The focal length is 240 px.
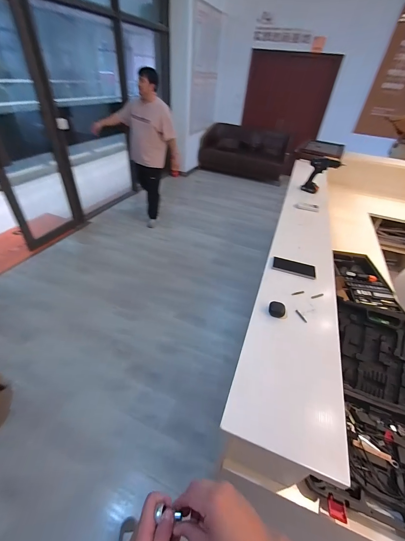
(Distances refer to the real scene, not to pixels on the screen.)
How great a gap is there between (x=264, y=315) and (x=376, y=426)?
56.4 cm

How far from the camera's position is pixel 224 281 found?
7.003ft

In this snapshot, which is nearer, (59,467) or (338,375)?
(338,375)

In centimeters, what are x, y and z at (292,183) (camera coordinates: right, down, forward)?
(61.5, -59.2, 166.1)

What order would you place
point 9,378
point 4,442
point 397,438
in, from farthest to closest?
point 9,378
point 4,442
point 397,438

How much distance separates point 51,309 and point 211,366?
1.24m

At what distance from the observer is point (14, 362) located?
1.50 metres

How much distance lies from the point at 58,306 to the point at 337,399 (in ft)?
5.82

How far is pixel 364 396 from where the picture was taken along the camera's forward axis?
2.929 feet

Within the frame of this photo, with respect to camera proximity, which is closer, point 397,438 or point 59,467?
point 397,438

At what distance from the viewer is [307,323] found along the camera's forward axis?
0.74 metres

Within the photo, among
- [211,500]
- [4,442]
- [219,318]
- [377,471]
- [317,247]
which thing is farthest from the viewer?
[219,318]

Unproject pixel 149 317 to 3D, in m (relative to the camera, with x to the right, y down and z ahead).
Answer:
(-0.418, 0.365, 1.897)

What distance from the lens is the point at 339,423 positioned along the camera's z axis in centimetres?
52.9

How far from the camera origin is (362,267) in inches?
59.67

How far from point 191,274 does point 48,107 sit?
6.377 feet

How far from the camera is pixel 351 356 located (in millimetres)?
952

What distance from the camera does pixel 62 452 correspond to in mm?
1348

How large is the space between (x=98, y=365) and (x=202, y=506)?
1.52m

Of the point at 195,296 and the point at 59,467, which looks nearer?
the point at 59,467

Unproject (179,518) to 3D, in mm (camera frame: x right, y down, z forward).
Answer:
(-34, 357, 350)

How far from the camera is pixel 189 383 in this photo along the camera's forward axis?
5.930 feet

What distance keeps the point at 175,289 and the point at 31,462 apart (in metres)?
1.33
